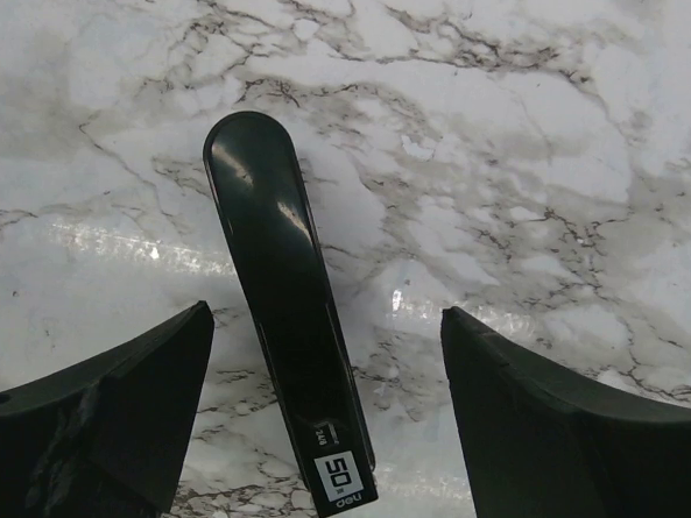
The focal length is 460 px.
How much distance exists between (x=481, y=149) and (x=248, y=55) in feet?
0.363

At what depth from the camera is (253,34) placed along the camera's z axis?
0.194 meters

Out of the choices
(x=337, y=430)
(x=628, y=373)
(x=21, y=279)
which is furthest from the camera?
(x=628, y=373)

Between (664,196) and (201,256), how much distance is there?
22.0 centimetres

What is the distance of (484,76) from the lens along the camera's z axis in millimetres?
208

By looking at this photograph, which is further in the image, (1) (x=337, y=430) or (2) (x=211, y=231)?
(2) (x=211, y=231)

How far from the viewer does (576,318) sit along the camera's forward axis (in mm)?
214

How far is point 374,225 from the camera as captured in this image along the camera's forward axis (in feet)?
0.659

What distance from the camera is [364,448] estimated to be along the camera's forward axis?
162 mm

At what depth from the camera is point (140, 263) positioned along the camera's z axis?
0.188 metres

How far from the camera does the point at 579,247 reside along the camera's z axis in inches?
8.43

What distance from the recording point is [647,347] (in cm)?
21.9

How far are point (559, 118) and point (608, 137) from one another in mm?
27

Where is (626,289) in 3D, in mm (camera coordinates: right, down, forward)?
(135, 15, 217)

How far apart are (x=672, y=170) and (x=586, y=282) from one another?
0.071 meters

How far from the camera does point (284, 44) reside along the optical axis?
0.196m

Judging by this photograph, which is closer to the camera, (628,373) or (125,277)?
(125,277)

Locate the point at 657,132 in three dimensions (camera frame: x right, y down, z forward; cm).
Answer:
(15.2, -6.2, 22.0)

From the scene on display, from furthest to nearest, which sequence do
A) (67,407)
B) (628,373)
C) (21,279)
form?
(628,373)
(21,279)
(67,407)

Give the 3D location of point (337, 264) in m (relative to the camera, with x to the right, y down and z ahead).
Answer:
(-0.004, 0.003, 0.199)

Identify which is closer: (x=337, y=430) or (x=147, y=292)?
(x=337, y=430)

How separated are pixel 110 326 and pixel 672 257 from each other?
0.854 ft

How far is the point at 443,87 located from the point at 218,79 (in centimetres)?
9.9
